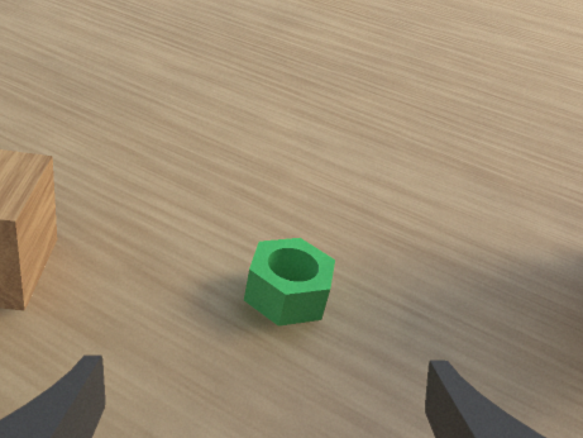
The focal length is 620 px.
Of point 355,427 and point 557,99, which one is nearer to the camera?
point 355,427

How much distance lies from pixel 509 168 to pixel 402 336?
0.472 feet

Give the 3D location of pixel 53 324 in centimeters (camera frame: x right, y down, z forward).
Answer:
(-6.9, 3.1, 17.5)

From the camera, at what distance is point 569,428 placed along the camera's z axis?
179 mm

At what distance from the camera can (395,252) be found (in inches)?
9.17

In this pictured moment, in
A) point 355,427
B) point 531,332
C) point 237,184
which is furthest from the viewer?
point 237,184

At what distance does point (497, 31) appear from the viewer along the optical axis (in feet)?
1.657

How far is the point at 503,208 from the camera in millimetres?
274

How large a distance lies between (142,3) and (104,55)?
100 millimetres

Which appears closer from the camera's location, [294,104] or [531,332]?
[531,332]

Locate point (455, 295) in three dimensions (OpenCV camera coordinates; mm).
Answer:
(57, 27, 219)

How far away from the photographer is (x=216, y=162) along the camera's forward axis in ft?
0.865

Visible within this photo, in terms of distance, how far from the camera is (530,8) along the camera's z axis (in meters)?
0.587

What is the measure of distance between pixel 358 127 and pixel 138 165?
0.391 feet

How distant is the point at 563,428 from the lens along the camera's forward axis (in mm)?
178

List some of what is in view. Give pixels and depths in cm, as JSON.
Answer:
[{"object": "nut", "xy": [285, 294], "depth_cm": 18.3}]

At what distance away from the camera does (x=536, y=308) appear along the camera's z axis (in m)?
0.221

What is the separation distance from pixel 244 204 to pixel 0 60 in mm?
166
